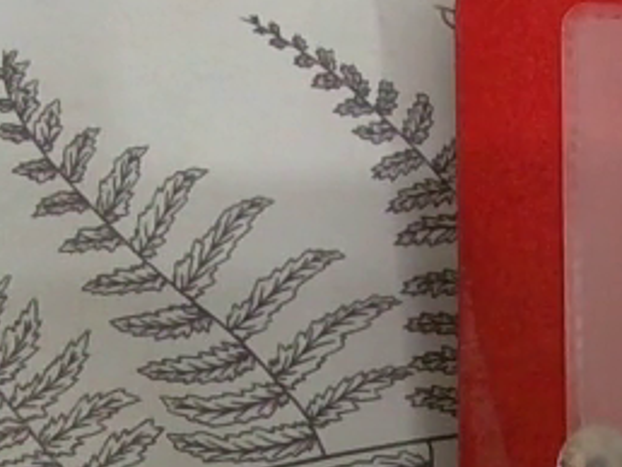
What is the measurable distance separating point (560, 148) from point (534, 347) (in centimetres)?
2.1

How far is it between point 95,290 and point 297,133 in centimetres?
2.8

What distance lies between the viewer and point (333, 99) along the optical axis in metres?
0.108

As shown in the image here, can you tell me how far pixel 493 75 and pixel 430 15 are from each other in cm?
1.7

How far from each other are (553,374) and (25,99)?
6.5 cm

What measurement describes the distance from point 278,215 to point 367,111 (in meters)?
0.016

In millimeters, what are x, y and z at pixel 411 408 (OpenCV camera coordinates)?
(11, 19, 102)

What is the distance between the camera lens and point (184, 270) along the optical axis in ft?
0.339

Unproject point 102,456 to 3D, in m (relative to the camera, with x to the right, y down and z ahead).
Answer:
(-0.022, 0.023, 0.100)

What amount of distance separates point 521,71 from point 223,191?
35 millimetres

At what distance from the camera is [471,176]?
0.096m

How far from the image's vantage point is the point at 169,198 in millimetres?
105

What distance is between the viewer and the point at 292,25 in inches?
4.30

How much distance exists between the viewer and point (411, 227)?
0.347ft

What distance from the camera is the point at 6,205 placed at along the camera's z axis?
0.104m

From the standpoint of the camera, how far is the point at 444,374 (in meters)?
0.103

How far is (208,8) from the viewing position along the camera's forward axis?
0.357 feet

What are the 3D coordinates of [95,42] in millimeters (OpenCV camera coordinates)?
(-25, -22, 107)
